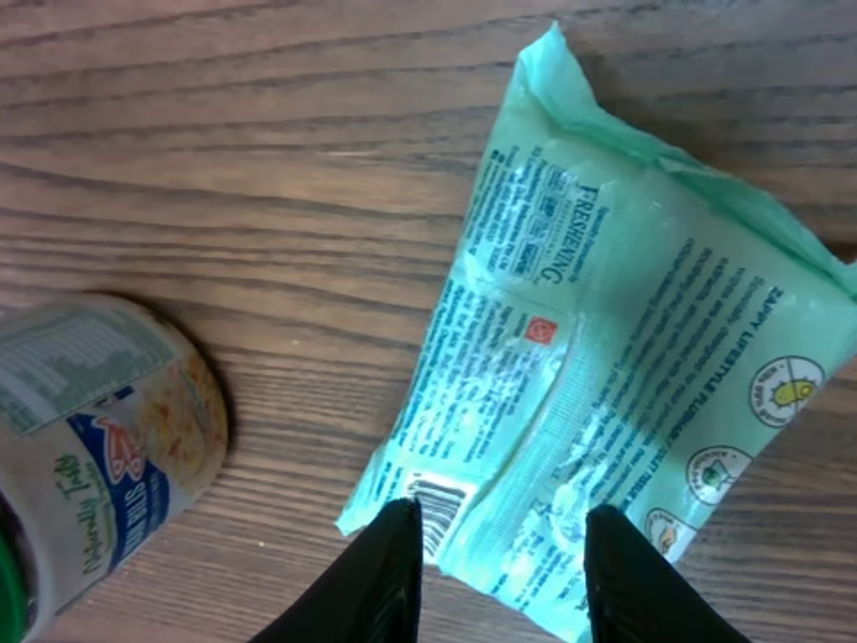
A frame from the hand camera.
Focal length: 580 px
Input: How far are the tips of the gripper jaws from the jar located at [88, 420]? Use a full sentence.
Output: From the fingertips, the distance to the jar located at [88, 420] comes to 9.4 cm.
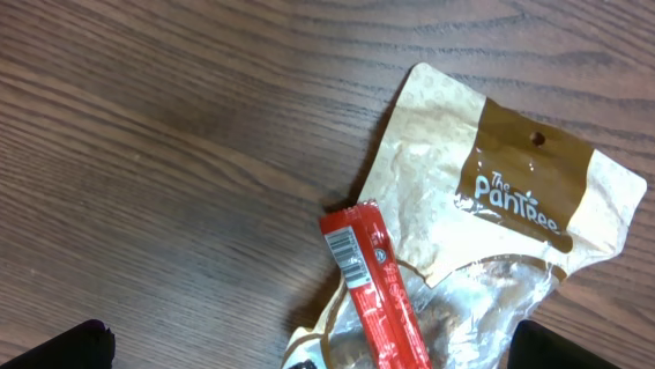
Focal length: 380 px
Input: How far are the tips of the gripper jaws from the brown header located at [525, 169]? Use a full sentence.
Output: From the fingertips, the distance to the brown header located at [525, 169] comes to 16.1 cm.
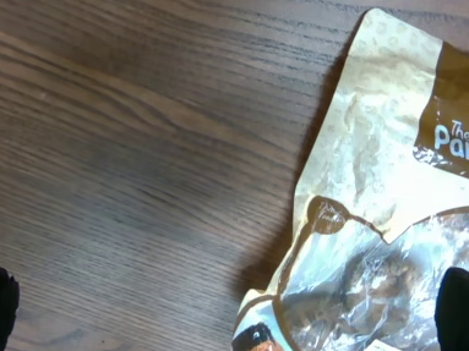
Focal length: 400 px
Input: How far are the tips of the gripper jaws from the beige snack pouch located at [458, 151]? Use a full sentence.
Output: From the fingertips, the distance to the beige snack pouch located at [458, 151] comes to 15.7 cm.
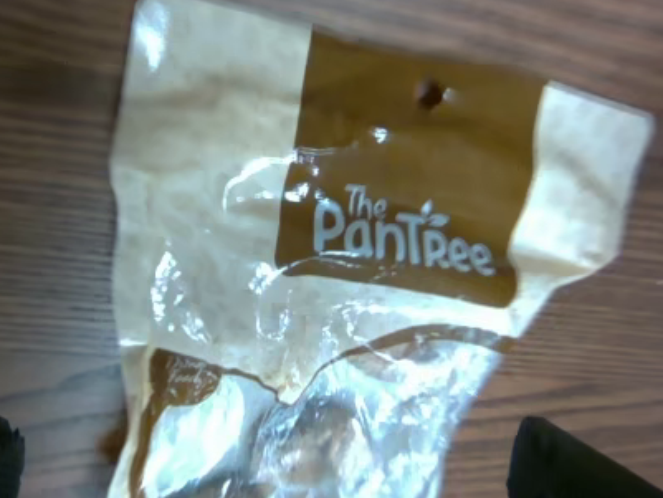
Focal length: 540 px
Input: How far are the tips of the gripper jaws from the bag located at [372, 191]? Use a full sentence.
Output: From the fingertips, the distance to the bag located at [372, 191] comes to 7.9 cm.
